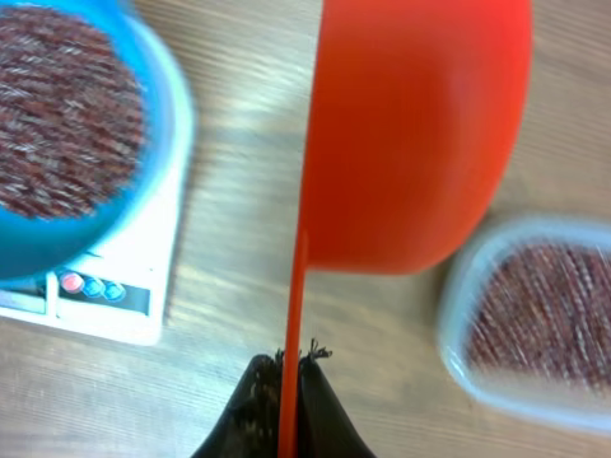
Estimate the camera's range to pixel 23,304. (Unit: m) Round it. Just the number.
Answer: 0.29
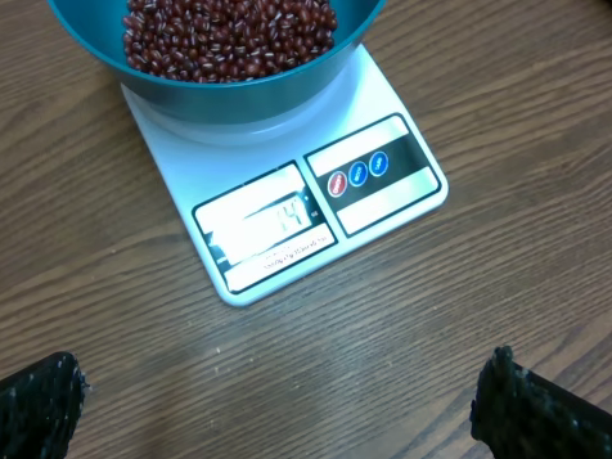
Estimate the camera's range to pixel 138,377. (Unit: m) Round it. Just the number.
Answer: 0.23
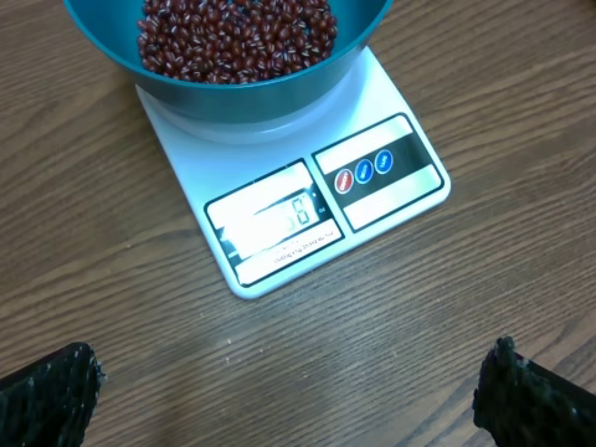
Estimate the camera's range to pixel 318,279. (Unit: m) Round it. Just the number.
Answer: 0.25
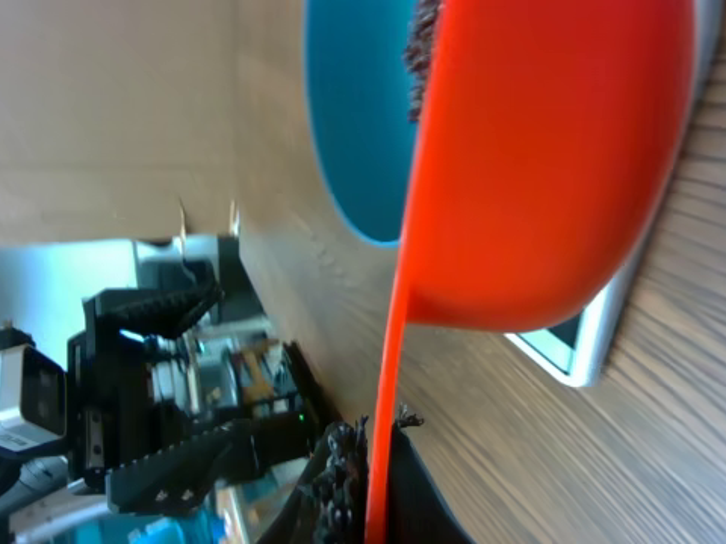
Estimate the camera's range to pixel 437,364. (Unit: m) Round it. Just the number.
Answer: 0.38
